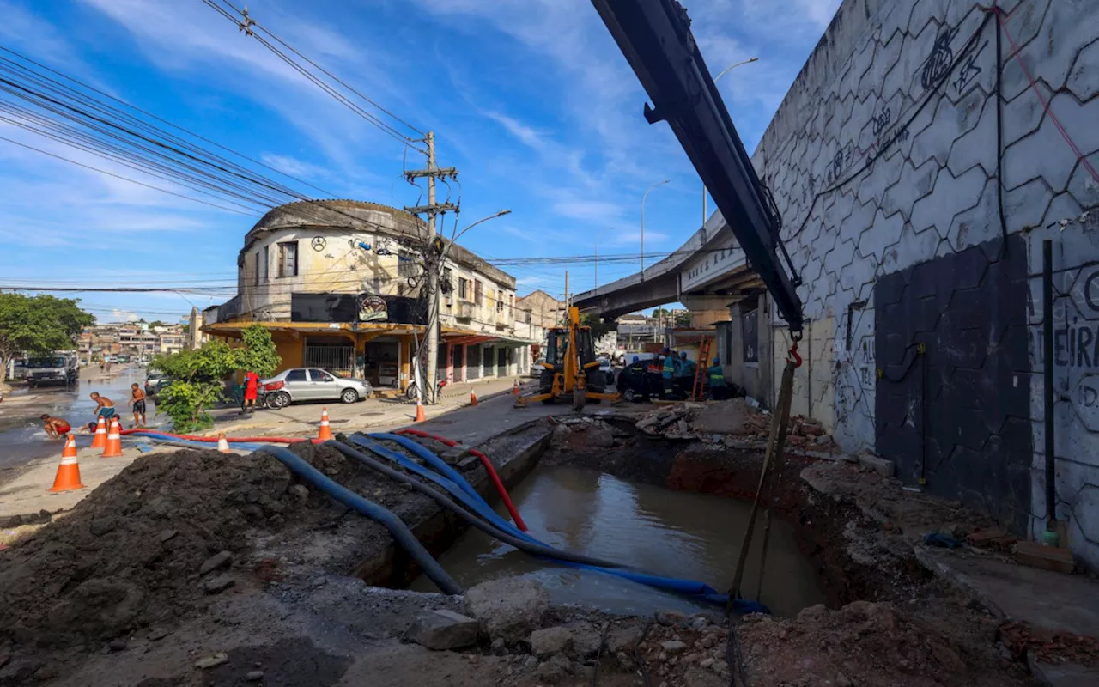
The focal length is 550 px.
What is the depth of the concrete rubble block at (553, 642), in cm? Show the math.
Opposite edges: (530, 647), (572, 635)
True span ≈ 24.7 cm
Apparent span = √((572 - 530)² + (647 - 635)²) = 44 px
Depth = focal length · true span / apparent span = 550 · 24.7 / 44 = 308.8 cm
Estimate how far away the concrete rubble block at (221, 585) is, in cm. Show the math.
Opposite edges: (204, 591), (233, 577)
True span ≈ 22.3 cm
Apparent span = √((233 - 204)² + (591 - 577)²) = 32 px
Depth = focal length · true span / apparent span = 550 · 22.3 / 32 = 383.3 cm
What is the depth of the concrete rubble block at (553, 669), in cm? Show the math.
Opposite edges: (536, 669), (571, 669)
True span ≈ 17.8 cm
Apparent span = 571 - 536 = 35 px
Depth = focal length · true span / apparent span = 550 · 17.8 / 35 = 279.7 cm
